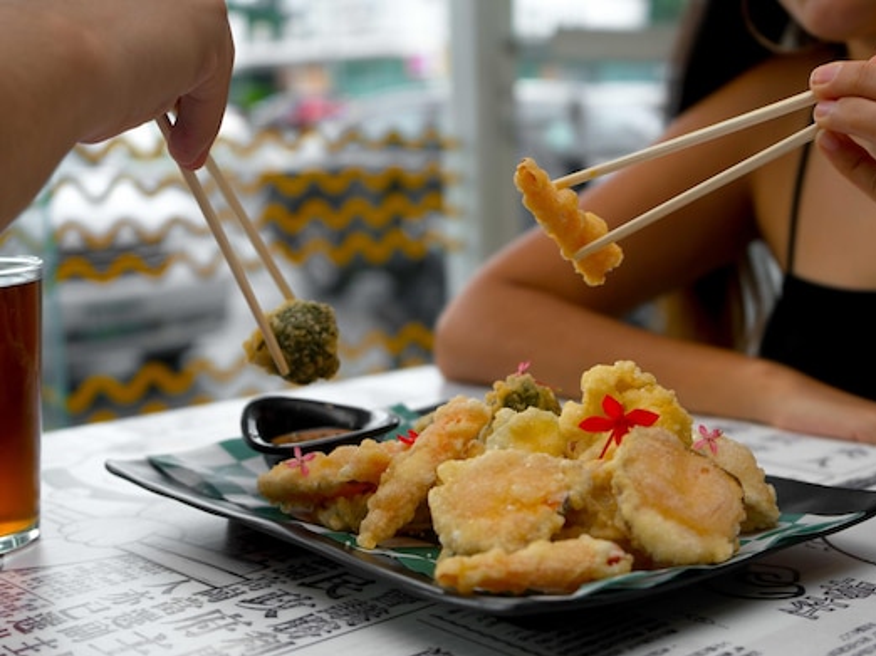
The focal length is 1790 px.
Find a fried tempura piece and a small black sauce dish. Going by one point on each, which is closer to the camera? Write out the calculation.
Fried tempura piece: pixel (534, 567), depth ≈ 59.1 cm
Small black sauce dish: pixel (307, 425), depth ≈ 80.8 cm
Comparison: 59.1 < 80.8
Closer to the camera: fried tempura piece
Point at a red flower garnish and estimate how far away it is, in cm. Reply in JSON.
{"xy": [616, 421], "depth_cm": 66.2}
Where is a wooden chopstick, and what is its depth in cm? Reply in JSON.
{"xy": [230, 255], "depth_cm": 74.4}
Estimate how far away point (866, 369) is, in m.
1.066
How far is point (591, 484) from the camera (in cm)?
63.3
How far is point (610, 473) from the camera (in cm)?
63.2
